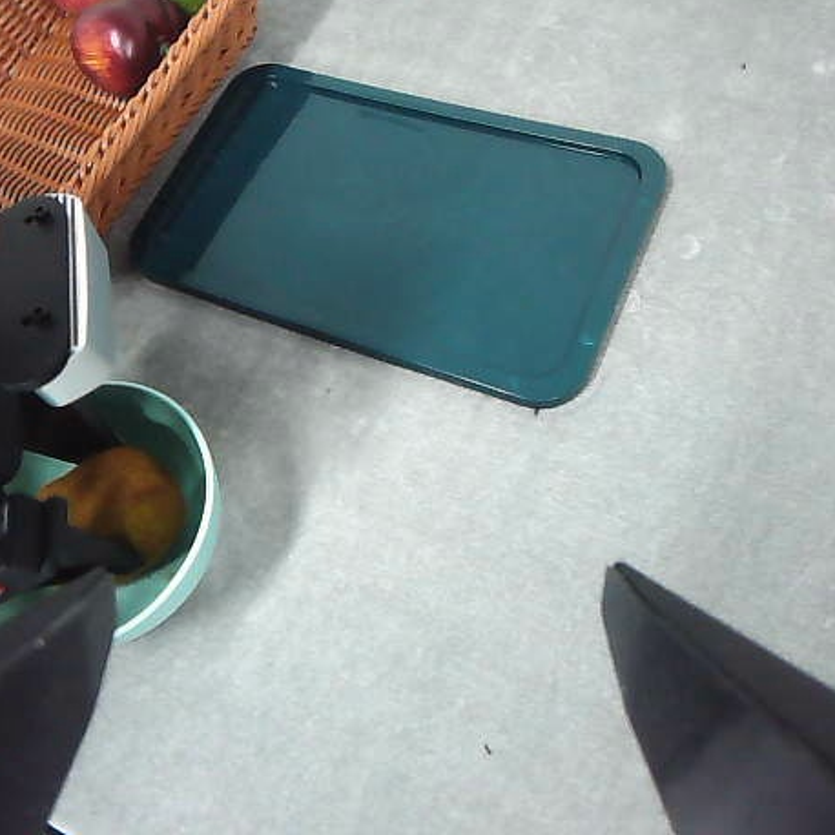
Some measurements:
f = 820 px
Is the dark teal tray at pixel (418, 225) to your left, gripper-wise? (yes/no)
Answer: no
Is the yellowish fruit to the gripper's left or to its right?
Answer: Confirmed: left.
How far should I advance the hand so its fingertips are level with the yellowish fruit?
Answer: 8.2in ahead.
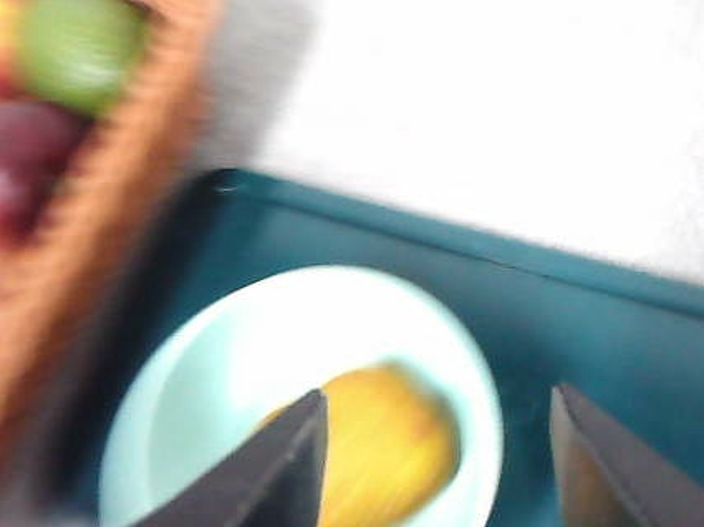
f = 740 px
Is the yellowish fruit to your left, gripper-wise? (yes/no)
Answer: yes
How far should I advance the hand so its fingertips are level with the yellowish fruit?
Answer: 3.9in ahead.
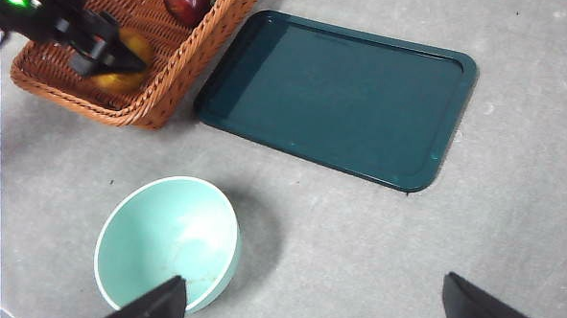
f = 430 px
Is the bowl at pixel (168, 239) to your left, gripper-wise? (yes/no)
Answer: yes
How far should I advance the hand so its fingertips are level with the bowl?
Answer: 10.2in ahead.
